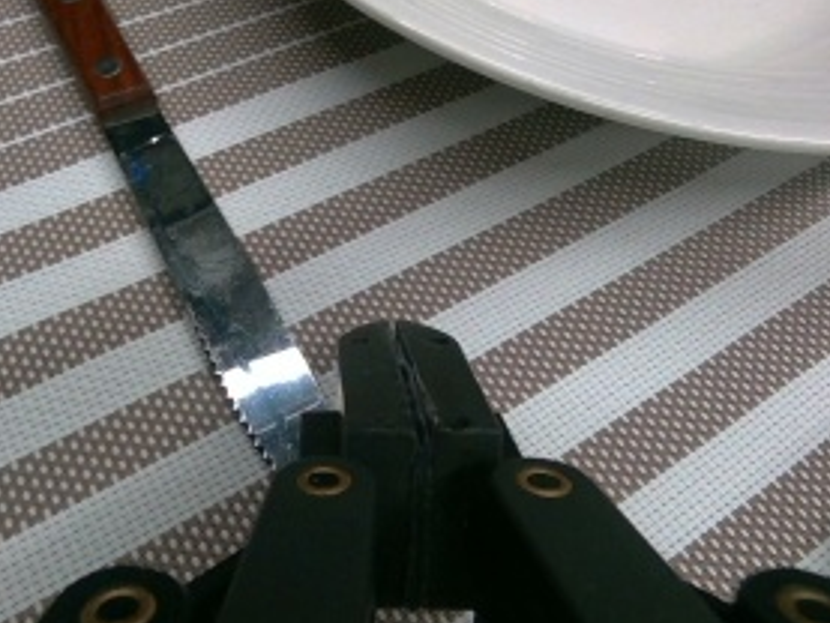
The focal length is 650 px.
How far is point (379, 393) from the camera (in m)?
0.082
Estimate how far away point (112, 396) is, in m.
0.113
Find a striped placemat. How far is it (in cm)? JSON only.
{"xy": [699, 298], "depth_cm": 12.9}
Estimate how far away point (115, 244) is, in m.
0.127
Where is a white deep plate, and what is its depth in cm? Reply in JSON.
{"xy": [702, 73], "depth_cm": 12.0}
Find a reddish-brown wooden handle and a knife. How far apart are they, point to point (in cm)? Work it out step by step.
Reddish-brown wooden handle: pixel (73, 4), depth: about 15.2 cm
Knife: pixel (253, 354), depth: about 11.6 cm
Gap in the image plane: about 9.4 cm
Depth gap = 15.2 - 11.6 = 3.6 cm
Straight-line distance = sqrt(gap in the image plane^2 + depth gap^2) = sqrt(9.4^2 + 3.6^2) = 10.1 cm
